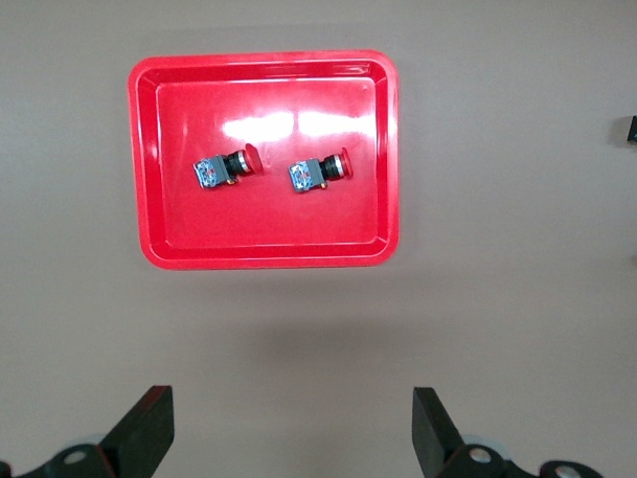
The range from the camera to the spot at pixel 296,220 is 0.549 m.
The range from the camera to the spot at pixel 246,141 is 0.532 m.
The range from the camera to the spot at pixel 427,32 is 0.508 m.
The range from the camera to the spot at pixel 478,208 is 0.543 m.
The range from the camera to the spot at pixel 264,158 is 0.535 m.
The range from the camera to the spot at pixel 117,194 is 0.550 m.
